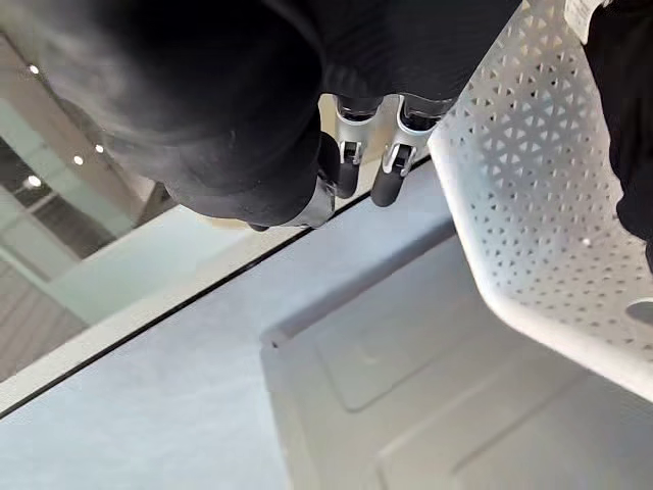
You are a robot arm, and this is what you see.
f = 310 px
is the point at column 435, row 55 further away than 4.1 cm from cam Yes.
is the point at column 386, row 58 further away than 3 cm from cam Yes.
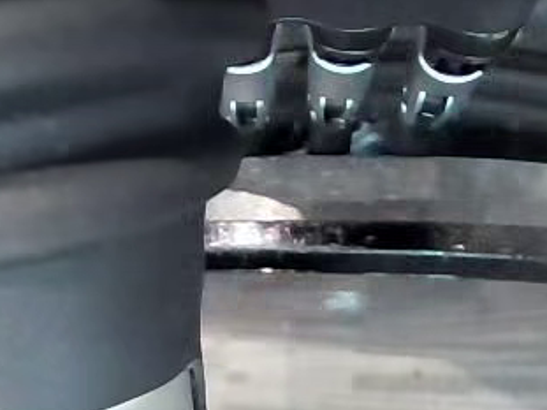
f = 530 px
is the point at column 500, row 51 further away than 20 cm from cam No.
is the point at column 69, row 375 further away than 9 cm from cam No.
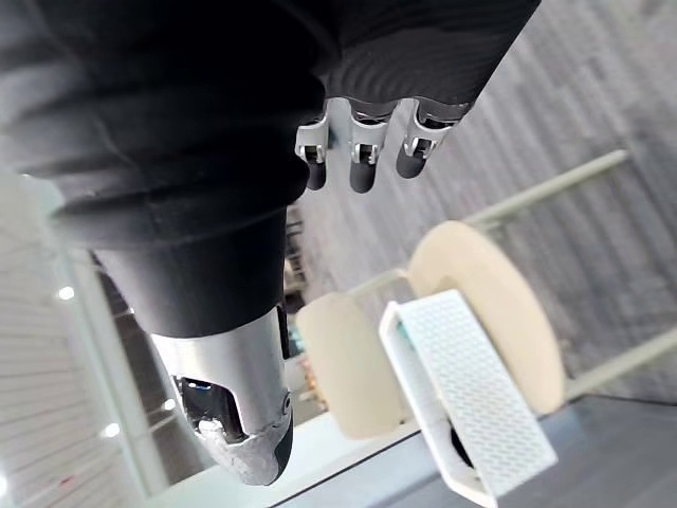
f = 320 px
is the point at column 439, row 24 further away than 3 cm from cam Yes.
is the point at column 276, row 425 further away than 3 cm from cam Yes.
